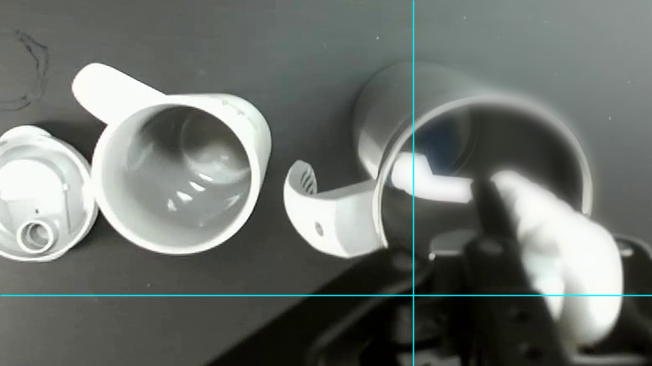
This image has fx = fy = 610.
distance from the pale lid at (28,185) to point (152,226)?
Roughly 0.149 meters.
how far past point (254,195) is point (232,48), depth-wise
Roughly 0.103 meters.
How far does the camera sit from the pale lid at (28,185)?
Roughly 0.456 meters.
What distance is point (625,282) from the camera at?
Roughly 0.110 meters.
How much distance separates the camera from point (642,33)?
Roughly 0.432 meters.
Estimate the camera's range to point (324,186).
Roughly 0.465 meters.
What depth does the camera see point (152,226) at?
Roughly 0.356 meters.
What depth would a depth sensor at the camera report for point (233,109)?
Roughly 0.366 meters.
